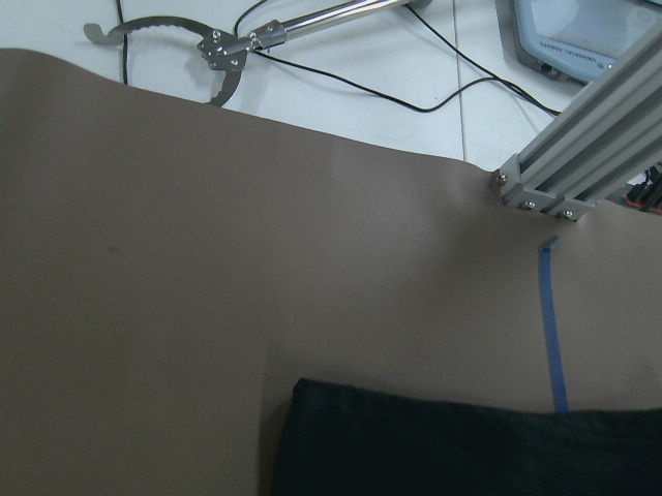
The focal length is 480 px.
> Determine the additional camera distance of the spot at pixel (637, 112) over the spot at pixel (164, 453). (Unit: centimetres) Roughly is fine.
About 4 cm
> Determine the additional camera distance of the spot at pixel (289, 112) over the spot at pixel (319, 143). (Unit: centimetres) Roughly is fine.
About 14 cm
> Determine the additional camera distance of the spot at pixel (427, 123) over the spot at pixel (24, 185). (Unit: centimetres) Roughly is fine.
About 26 cm
